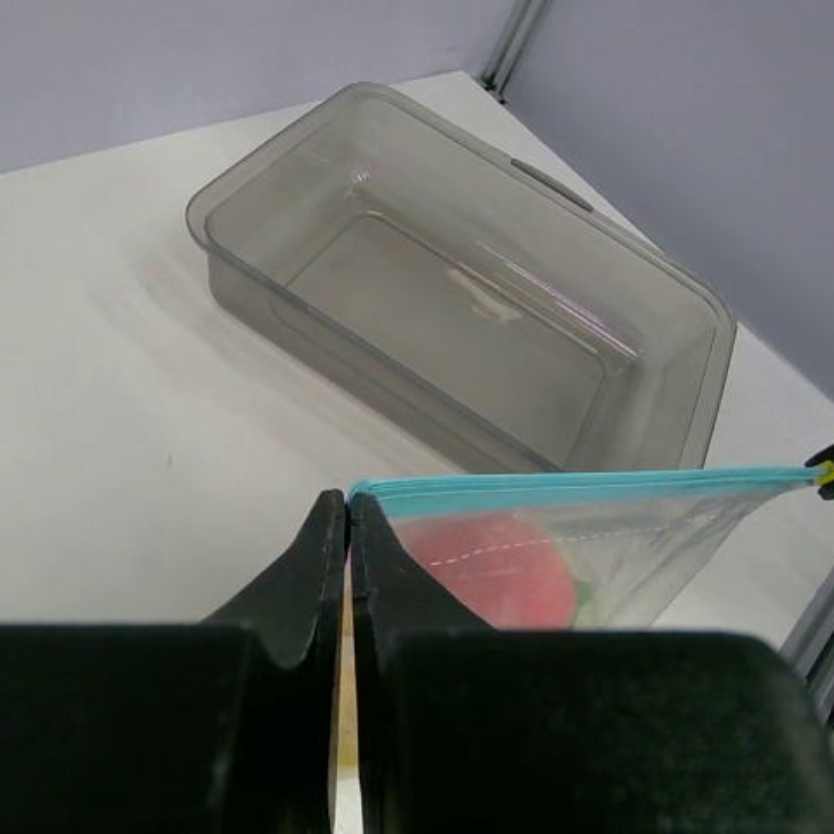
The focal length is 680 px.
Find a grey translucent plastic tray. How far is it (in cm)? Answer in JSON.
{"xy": [433, 273], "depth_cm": 65.9}
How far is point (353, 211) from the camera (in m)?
0.67
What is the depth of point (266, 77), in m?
0.68
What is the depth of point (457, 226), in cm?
68.4
